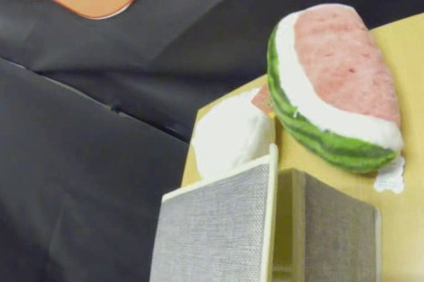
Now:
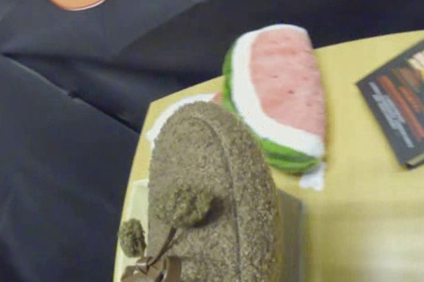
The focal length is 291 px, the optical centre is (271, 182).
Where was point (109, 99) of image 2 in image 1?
[155, 111]
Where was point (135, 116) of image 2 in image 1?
[185, 127]
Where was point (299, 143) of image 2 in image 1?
[370, 133]
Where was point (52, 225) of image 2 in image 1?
[104, 243]
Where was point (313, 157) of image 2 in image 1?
[390, 150]
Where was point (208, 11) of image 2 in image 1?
[242, 2]
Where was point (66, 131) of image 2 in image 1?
[112, 146]
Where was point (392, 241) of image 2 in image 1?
out of view
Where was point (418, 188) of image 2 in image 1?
out of view
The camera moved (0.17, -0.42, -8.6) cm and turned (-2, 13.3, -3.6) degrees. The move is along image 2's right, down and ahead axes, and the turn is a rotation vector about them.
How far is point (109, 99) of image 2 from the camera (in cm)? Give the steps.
In image 1: (155, 111)
Lens distortion: too large to triangulate
Depth ~ 83.2 cm
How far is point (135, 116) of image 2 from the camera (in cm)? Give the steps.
In image 1: (185, 127)
Lens distortion: too large to triangulate
Depth ~ 93.6 cm
